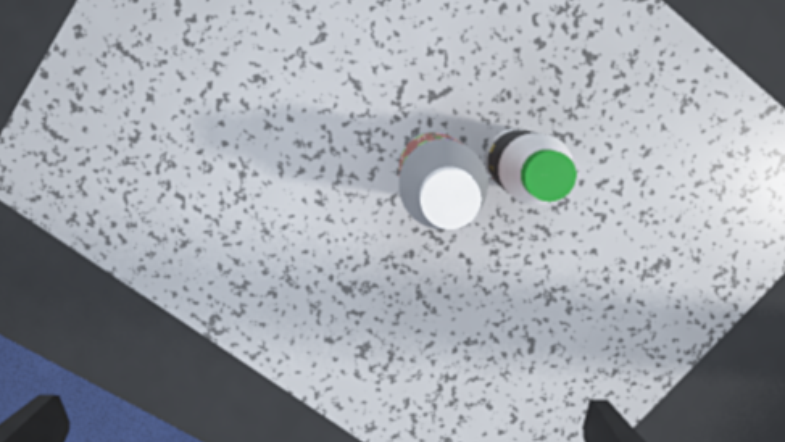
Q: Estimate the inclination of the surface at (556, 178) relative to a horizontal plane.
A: Approx. 0 deg.
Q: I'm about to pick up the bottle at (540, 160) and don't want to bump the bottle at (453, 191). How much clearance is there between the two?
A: Approx. 1.4 centimetres.
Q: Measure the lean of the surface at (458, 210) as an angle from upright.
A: Approx. 90 deg.
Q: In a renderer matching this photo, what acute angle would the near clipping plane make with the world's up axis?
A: Approx. 78 deg.
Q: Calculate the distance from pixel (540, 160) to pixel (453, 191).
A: Approx. 7.3 centimetres.
